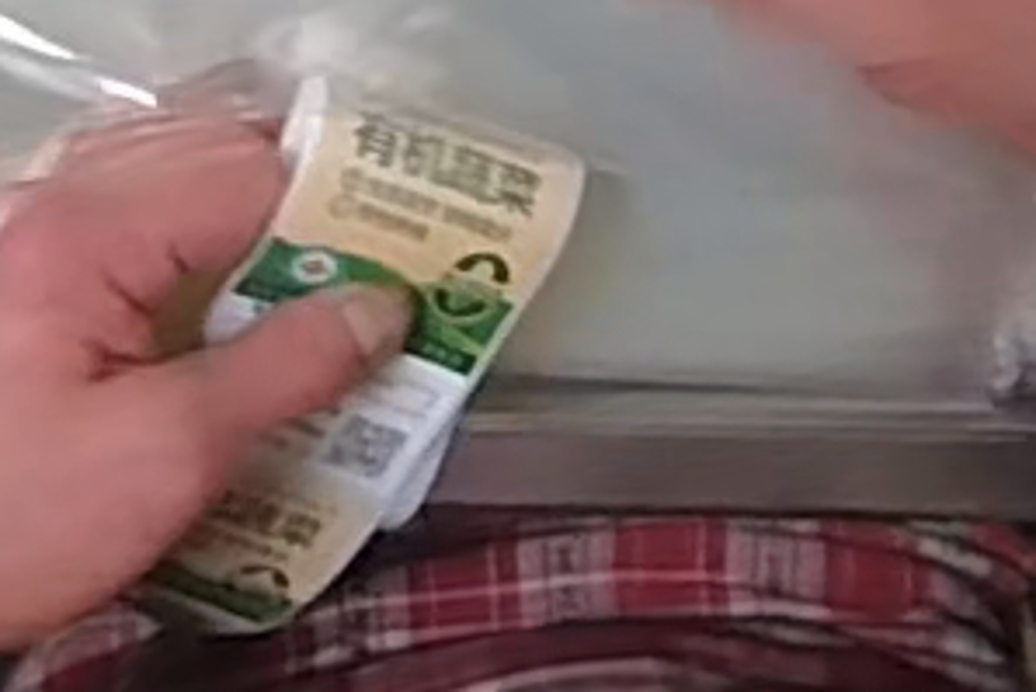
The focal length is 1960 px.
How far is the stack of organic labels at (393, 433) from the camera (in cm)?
40.2
